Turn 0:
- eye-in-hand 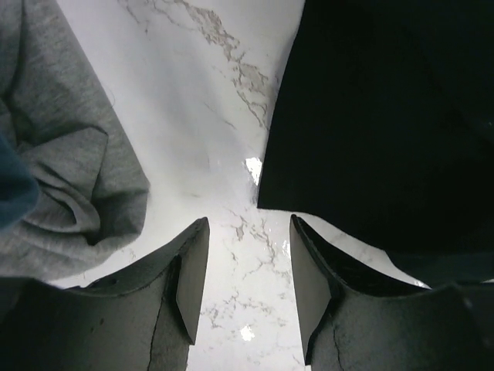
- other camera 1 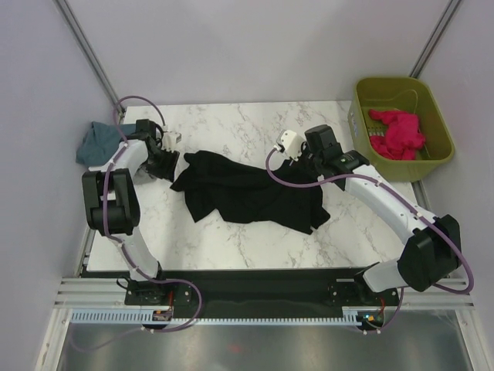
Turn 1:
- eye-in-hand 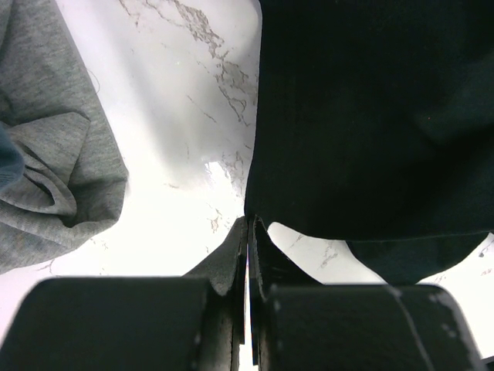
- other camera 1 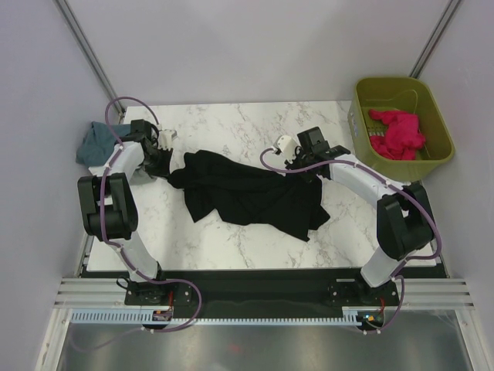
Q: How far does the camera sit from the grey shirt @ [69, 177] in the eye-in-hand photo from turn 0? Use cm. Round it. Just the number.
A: 15
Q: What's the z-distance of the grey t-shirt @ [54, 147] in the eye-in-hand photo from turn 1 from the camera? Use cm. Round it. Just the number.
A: 15
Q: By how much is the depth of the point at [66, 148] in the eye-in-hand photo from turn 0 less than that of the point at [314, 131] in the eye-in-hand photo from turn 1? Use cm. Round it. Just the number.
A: 3
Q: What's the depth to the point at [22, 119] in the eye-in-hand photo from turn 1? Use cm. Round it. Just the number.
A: 15
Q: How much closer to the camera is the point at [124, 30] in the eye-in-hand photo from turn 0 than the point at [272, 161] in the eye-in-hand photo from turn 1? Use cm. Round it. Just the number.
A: 5
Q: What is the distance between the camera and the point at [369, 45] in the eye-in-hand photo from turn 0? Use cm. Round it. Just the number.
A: 14
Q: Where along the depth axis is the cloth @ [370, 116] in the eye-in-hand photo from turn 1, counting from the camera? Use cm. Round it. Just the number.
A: 18
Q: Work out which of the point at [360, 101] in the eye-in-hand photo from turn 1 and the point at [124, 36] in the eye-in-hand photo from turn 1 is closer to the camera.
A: point at [124, 36] in the eye-in-hand photo from turn 1
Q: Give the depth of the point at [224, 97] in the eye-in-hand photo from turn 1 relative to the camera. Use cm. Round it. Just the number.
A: 17
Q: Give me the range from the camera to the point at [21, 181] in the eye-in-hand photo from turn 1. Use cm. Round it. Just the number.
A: 14
